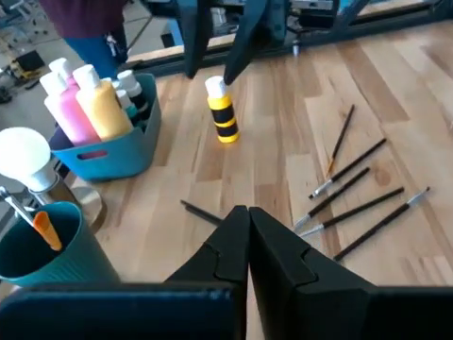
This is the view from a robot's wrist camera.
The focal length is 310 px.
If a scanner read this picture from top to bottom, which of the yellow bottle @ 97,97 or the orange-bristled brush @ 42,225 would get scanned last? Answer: the orange-bristled brush
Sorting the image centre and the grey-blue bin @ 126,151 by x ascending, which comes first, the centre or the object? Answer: the object
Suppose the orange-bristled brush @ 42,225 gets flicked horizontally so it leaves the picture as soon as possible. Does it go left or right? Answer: left
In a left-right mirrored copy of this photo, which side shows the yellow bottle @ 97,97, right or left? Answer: right
